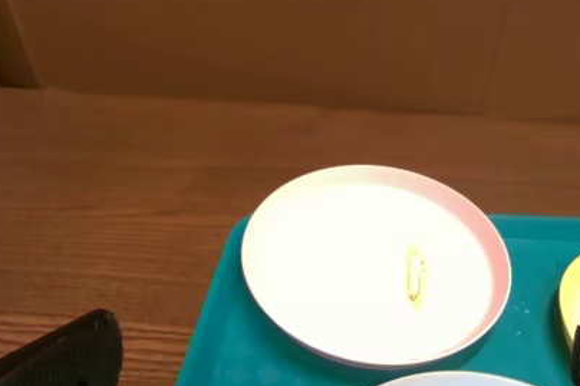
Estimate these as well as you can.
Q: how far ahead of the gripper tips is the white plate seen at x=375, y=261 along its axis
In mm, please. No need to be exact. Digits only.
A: 210
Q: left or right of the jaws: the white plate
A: right
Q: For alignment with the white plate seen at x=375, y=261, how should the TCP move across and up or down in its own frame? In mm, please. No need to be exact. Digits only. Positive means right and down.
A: (20, 140)
